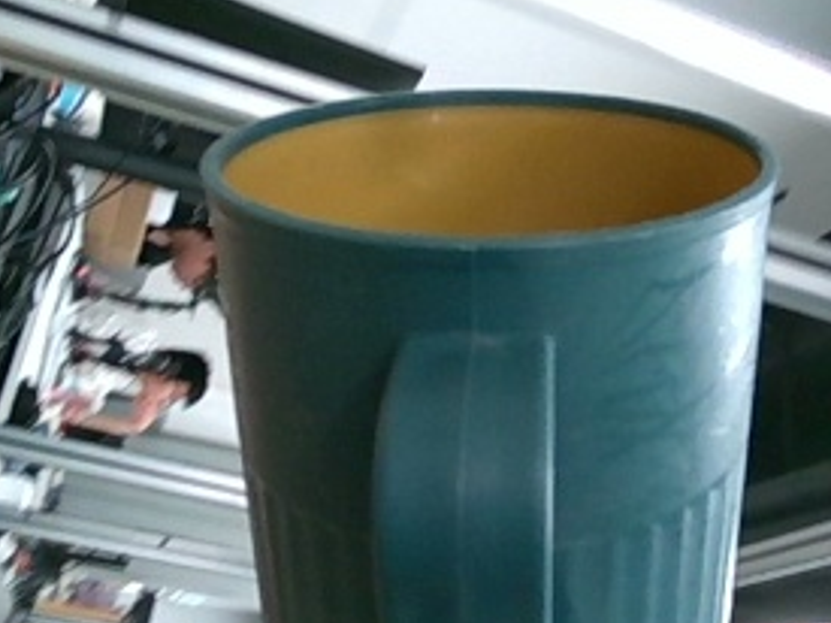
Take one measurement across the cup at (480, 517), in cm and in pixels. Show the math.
Real span ≈ 6.4 cm
Opposite edges: (252, 517), (735, 517)
Span in pixels = 735 - 252 = 483 px
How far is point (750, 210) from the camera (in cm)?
14.2
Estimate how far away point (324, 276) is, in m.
0.13
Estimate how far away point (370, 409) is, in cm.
13.5
